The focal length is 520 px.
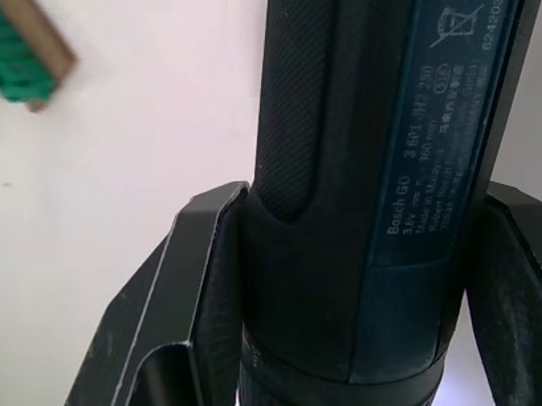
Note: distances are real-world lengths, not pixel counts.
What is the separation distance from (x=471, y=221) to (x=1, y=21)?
0.521ft

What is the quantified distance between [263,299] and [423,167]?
0.108 feet

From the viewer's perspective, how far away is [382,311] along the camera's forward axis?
74 mm

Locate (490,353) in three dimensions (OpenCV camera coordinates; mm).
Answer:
(34, 23, 79)

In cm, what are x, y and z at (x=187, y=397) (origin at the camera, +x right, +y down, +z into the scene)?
(-1.0, 2.3, 6.5)

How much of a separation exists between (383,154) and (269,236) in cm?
2.2

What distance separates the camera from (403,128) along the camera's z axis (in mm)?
61

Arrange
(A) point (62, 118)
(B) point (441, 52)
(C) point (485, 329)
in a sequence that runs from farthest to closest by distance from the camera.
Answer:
(A) point (62, 118)
(C) point (485, 329)
(B) point (441, 52)

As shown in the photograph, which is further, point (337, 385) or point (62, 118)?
point (62, 118)

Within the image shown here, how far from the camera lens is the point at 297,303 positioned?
7.7 cm

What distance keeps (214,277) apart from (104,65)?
0.107 m

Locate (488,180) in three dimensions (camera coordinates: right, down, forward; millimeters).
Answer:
(31, -3, 71)

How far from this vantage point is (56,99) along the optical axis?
16.7 centimetres

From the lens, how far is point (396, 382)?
8.2 centimetres

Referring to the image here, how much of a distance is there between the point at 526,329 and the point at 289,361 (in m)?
0.036

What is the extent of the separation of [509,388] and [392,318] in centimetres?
1.8

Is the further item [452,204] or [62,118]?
[62,118]

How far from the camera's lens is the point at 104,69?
154mm

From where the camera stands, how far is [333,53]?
2.40 inches

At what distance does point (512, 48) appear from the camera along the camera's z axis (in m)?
0.060

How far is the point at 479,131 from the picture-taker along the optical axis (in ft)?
0.208

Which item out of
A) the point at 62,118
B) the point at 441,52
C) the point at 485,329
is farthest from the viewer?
the point at 62,118

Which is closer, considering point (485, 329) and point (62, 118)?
point (485, 329)
